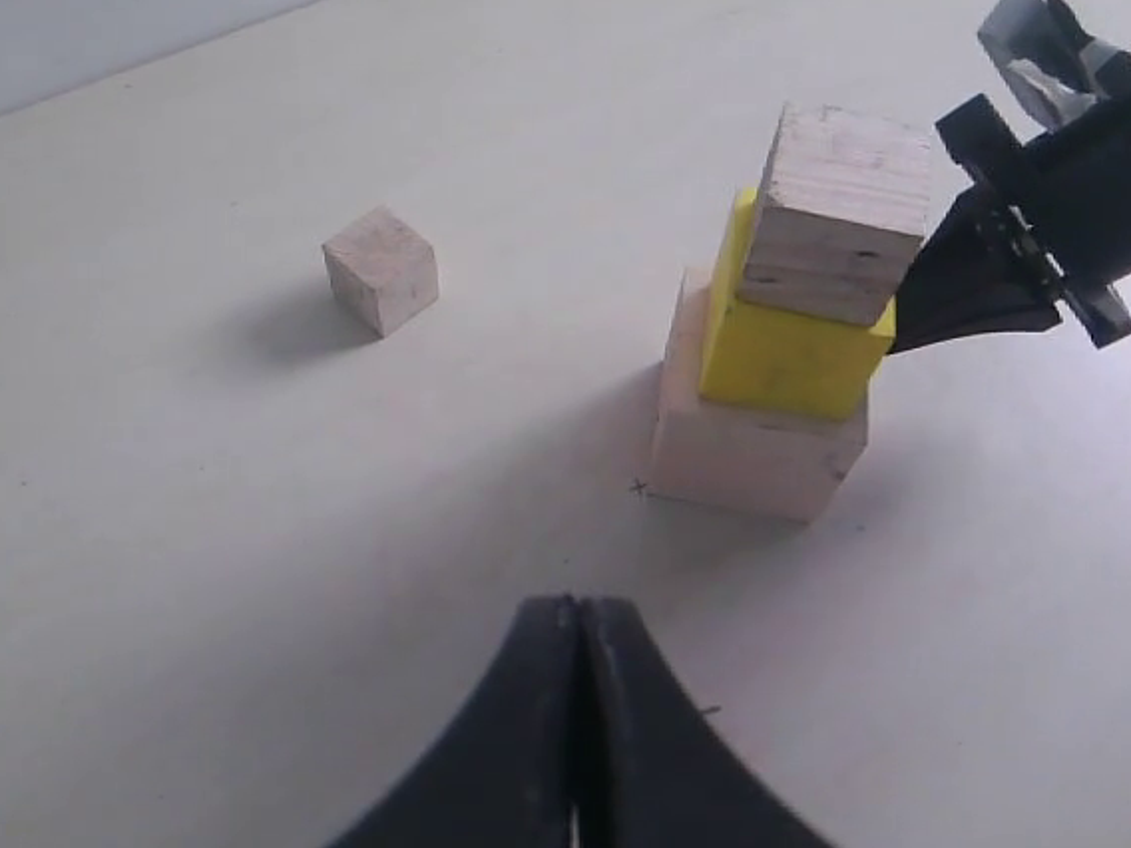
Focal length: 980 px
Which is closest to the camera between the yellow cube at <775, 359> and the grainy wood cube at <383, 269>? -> yellow cube
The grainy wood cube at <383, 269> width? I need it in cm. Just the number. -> 5.4
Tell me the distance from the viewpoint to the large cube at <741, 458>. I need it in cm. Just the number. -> 41.7
